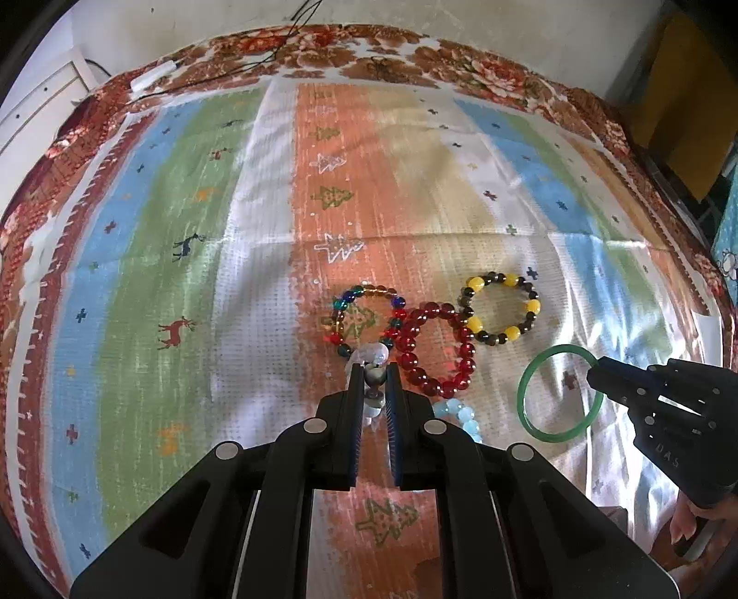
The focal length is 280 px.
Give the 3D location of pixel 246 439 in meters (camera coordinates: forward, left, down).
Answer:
(0.156, 0.083, 0.088)

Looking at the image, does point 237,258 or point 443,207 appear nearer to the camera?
point 237,258

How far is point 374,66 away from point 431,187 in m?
0.474

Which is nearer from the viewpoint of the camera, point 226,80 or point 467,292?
point 467,292

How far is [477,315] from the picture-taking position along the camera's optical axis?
231 millimetres

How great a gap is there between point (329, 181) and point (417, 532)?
327 millimetres

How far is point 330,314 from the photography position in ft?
0.693

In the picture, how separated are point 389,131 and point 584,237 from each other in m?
0.316

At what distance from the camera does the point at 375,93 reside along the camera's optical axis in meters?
0.416

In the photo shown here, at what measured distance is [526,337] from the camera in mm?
226

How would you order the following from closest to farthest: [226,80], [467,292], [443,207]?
1. [467,292]
2. [443,207]
3. [226,80]

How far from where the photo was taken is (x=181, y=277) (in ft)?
0.661

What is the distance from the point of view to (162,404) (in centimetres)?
15.3

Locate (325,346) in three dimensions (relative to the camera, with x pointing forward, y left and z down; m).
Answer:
(0.199, 0.034, 0.030)

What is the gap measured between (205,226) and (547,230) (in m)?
0.386

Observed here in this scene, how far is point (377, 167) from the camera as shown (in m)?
0.305

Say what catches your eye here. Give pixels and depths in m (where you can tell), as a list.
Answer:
- yellow-and-black bead bracelet (500,306)
- striped cloth (258,194): 0.260 m
- multicoloured bead bracelet (364,317)
- dark red bead bracelet (436,349)

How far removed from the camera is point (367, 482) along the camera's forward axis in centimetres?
15.8
